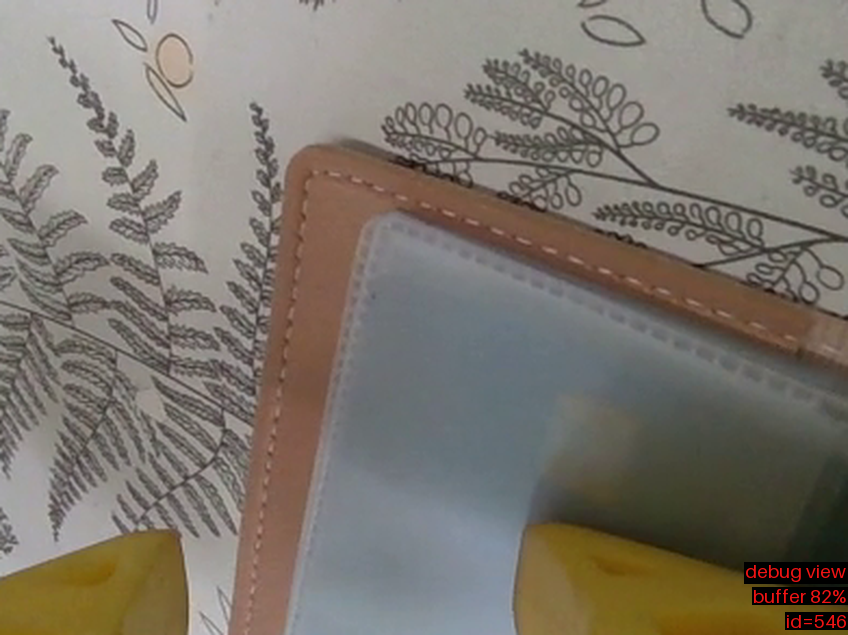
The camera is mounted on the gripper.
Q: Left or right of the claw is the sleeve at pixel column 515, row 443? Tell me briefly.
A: Right, that's it.
